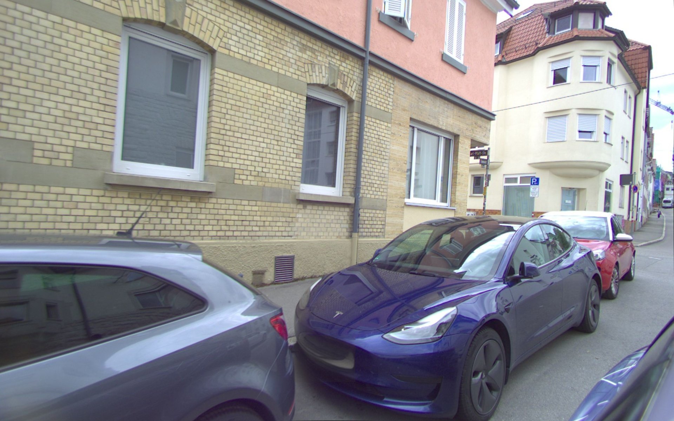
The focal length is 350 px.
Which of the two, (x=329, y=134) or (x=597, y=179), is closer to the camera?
(x=329, y=134)

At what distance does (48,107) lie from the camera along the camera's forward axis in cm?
393

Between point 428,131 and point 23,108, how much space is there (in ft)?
26.5

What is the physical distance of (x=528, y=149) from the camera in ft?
68.8

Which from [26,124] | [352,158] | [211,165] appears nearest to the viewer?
[26,124]

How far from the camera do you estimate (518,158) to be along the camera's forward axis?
21.5 metres

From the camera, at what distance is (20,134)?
3.79 metres

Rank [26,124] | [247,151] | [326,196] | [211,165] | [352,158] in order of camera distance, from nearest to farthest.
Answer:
[26,124], [211,165], [247,151], [326,196], [352,158]

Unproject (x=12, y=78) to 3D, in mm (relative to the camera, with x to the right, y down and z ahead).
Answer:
(-3431, -1326, 3734)

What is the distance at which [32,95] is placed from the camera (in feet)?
12.6

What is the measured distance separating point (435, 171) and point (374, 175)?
282 cm

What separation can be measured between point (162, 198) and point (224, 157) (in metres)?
1.07

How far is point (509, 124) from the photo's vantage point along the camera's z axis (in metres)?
22.1

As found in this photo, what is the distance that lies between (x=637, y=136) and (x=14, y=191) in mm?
33157

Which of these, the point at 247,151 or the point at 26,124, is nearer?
the point at 26,124

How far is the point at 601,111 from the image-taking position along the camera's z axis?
18.7 metres

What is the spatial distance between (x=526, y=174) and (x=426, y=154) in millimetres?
15159

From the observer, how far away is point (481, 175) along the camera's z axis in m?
26.2

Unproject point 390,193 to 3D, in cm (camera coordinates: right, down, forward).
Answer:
(130, -27, 780)

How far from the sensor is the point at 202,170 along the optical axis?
5.31 m

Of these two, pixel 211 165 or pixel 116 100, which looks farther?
pixel 211 165

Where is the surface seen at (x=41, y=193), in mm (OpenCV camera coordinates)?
(-3280, -144, 3934)

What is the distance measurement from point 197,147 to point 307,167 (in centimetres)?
212
